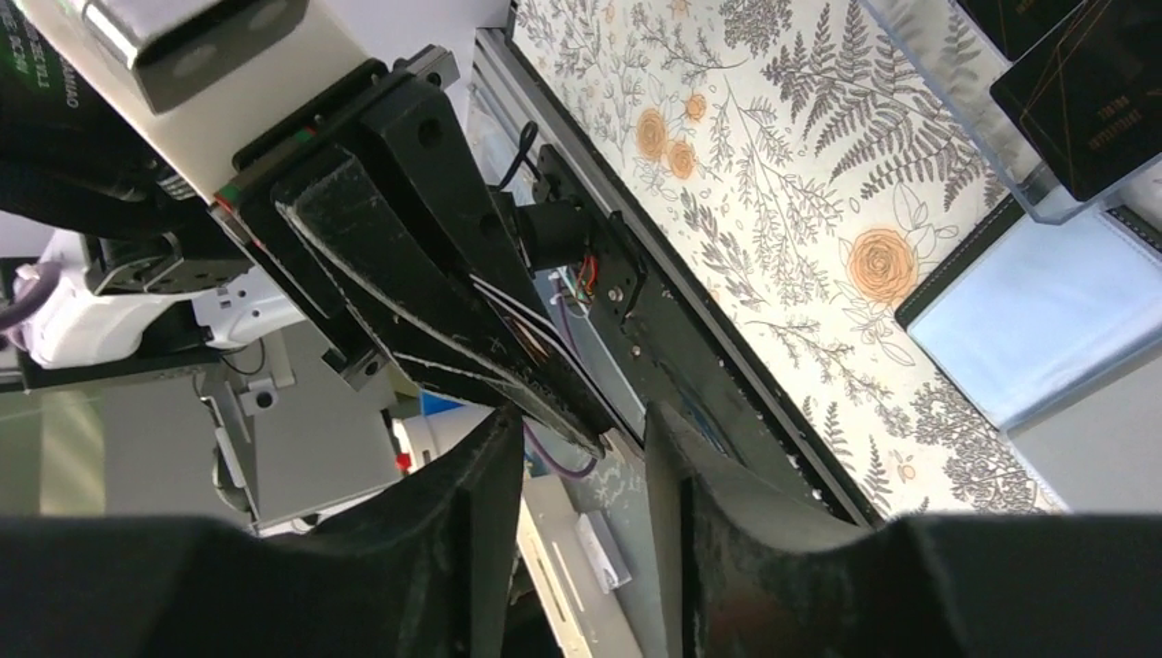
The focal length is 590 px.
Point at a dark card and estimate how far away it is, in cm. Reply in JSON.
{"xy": [1079, 92], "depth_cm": 19.5}
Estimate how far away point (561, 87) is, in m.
0.565
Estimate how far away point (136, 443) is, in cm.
202.6
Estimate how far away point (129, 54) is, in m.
0.100
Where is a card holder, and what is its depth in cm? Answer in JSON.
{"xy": [1035, 309], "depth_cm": 24.9}
